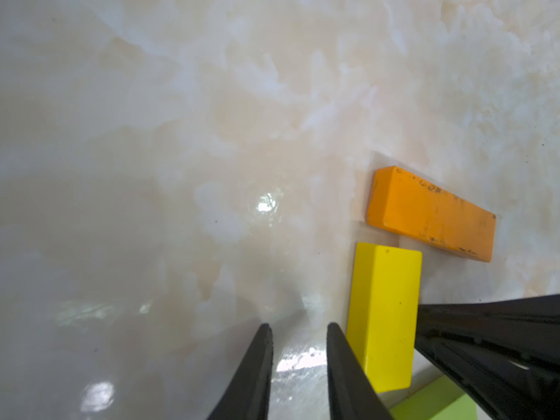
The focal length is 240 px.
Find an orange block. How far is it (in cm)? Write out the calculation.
Position in the image: (414, 209)
Edge pixels: (424, 242), (442, 189)
Size in the image = √((442 − 424)² + (242 − 189)²) = 56 px
Actual size ≈ 2.9 cm
Depth = focal length × actual size / size in the image = 240 × 2.9 / 56 = 12.4 cm
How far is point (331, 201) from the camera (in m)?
0.11
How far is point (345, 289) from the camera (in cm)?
11.5
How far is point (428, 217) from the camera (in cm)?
12.0
